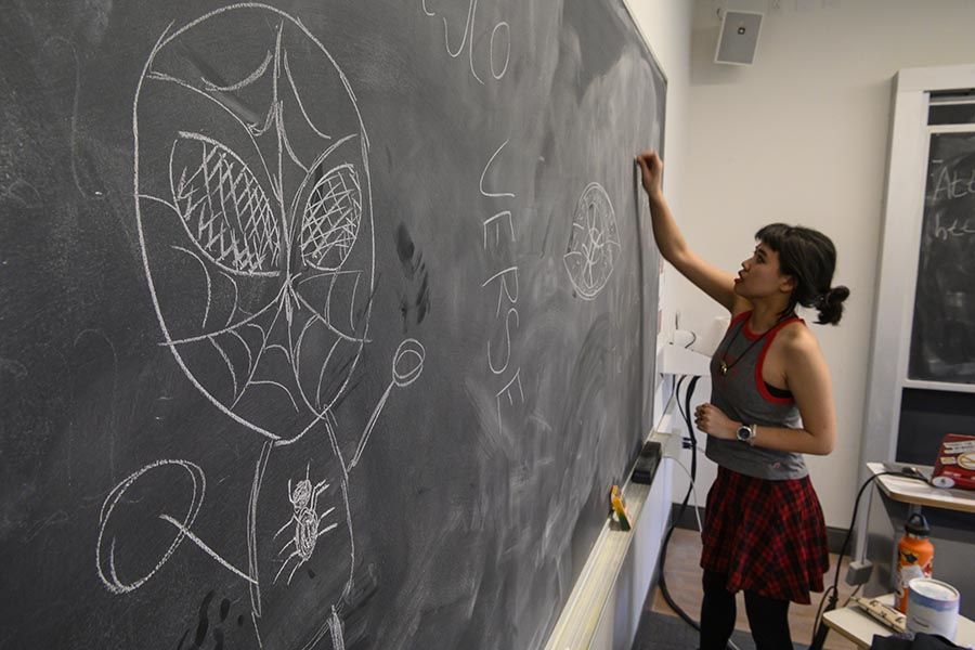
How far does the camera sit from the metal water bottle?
1.91 m
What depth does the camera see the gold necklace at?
2.10 m
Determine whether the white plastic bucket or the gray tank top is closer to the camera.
the white plastic bucket
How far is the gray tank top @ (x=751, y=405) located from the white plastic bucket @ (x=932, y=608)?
0.65 m
